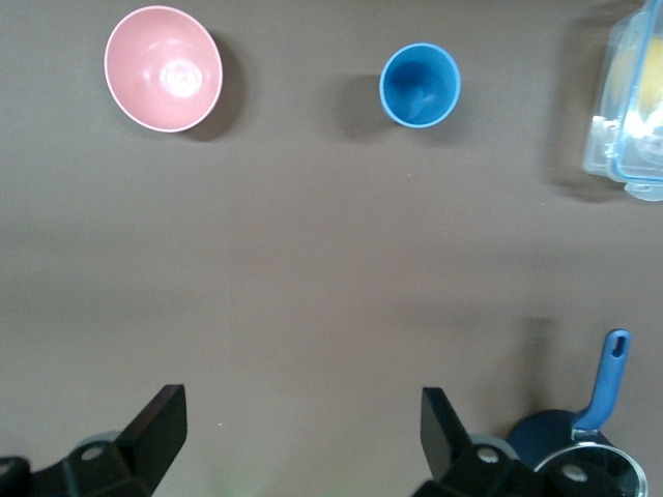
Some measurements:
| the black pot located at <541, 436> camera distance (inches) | 23.0 |
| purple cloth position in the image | Can't see any purple cloth. |
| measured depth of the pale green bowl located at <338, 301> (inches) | Not in frame. |
